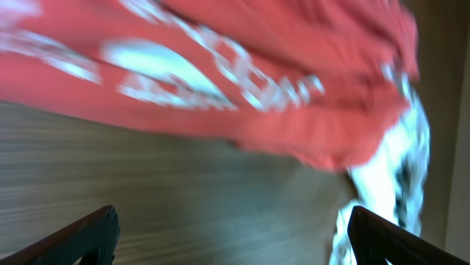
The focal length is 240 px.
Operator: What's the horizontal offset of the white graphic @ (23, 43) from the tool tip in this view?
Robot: left 4.9 inches
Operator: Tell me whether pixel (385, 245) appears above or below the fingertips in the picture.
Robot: below
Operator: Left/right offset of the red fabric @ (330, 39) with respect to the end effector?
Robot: right 4.9 inches
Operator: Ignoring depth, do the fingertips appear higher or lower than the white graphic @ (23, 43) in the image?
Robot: lower
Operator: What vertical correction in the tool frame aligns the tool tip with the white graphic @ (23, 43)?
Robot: up 2.3 inches
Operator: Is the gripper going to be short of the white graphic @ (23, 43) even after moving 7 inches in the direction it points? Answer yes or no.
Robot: no
